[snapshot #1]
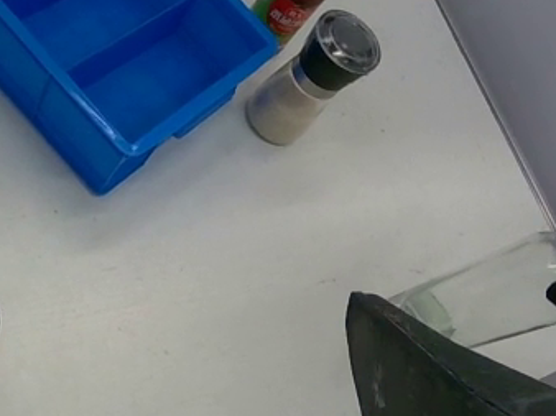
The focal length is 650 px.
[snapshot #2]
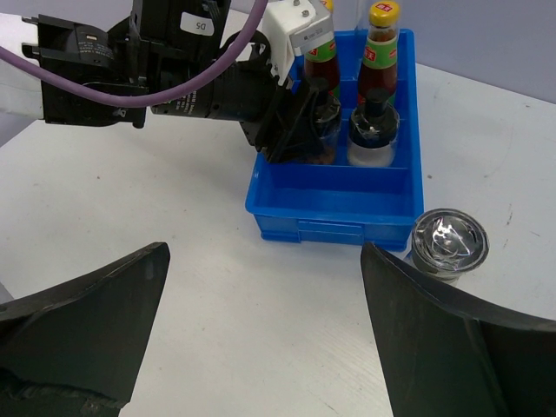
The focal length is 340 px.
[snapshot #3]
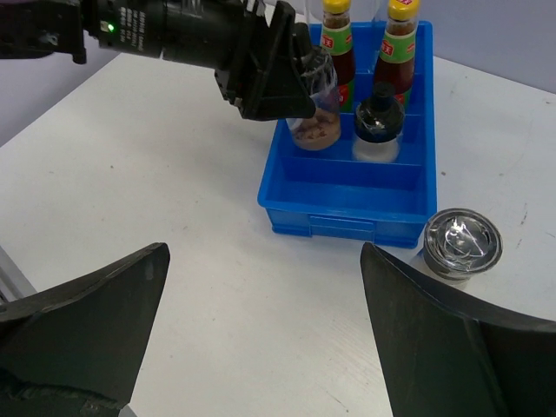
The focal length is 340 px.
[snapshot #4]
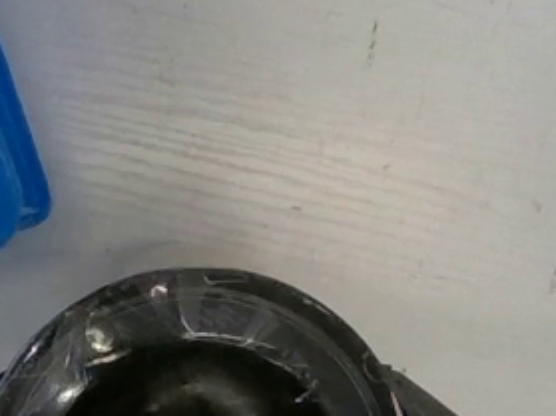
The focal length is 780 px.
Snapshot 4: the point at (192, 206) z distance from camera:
26.5 cm.
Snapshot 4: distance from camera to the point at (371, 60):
27.4 cm.
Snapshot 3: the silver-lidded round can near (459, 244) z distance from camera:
29.0 cm.
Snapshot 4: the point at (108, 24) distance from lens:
26.1 cm.
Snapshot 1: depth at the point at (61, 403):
44.3 cm.
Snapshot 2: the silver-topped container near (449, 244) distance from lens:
29.1 cm.
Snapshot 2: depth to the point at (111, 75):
26.5 cm.
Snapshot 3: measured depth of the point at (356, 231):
41.7 cm.
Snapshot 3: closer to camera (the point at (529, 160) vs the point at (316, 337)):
The point at (316, 337).
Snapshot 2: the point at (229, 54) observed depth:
25.6 cm.
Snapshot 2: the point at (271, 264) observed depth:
44.9 cm.
